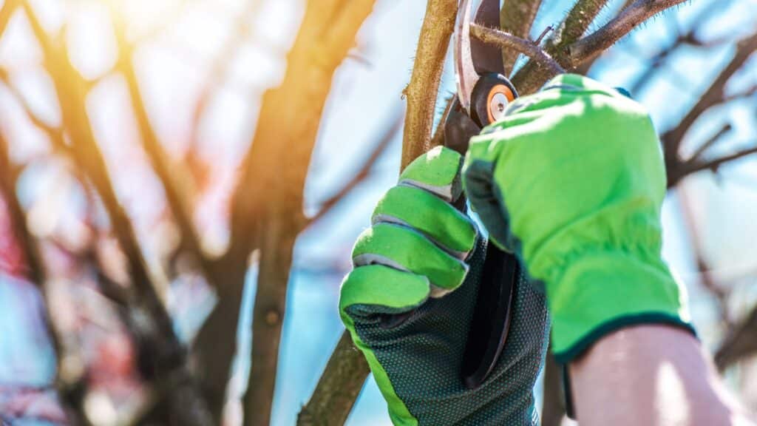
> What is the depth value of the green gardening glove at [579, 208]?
around 69.7 cm
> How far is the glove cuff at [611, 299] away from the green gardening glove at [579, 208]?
around 6.4 cm
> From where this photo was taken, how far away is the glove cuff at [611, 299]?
around 66.5 cm
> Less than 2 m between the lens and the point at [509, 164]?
yes
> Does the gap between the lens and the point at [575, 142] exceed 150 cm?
no
